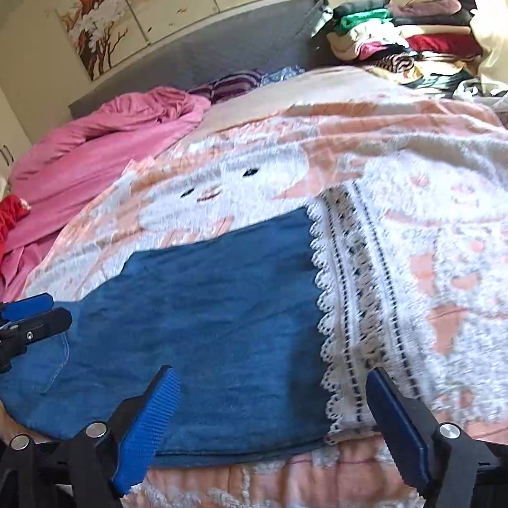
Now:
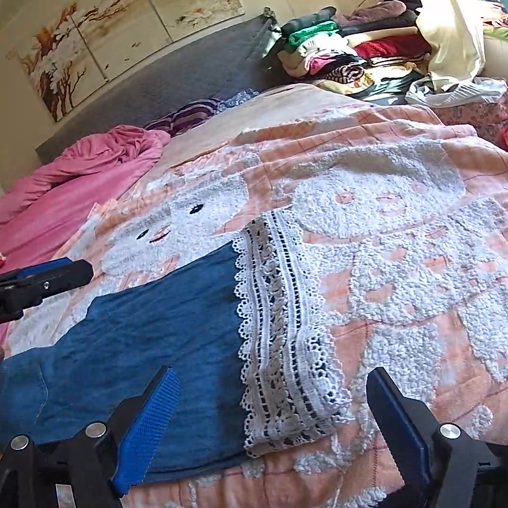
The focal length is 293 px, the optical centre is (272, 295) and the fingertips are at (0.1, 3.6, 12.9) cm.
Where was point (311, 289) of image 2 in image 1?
[400, 267]
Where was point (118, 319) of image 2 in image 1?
[162, 277]
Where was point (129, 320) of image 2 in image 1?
[177, 279]
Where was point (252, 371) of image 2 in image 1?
[337, 347]
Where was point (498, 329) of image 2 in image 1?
out of view
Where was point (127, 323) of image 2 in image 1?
[174, 283]
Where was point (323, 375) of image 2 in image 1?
[432, 358]
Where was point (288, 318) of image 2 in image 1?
[381, 294]
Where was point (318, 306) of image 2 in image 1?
[412, 286]
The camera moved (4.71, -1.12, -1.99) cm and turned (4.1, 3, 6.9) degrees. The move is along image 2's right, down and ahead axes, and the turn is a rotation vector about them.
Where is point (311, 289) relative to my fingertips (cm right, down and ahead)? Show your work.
Match in image 1: (400, 267)
Lens distortion: too large to triangulate
Depth by eye ≈ 21.2 cm
Right of the camera = (x - centre x) * depth / focal length = (311 - 272) * 21.2 / 293 = 2.8 cm
Down from the camera = (y - centre y) * depth / focal length = (289 - 295) * 21.2 / 293 = -0.4 cm
Offset = (right, down, depth) - fingertips = (2.8, -0.4, 21.2) - (0.1, 3.6, 12.9) = (2.7, -4.0, 8.3) cm
Would closing now pinch that exact spot? no
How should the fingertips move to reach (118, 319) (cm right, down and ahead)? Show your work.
Match in image 1: (162, 277)
Lens distortion: too large to triangulate
Depth by eye ≈ 29.1 cm
Right of the camera ≈ -17.0 cm
Down from the camera ≈ 2.6 cm
Offset = (right, down, depth) - fingertips = (-17.0, 2.6, 29.1) - (0.1, 3.6, 12.9) = (-17.1, -1.0, 16.2) cm
Would closing now pinch that exact spot? no
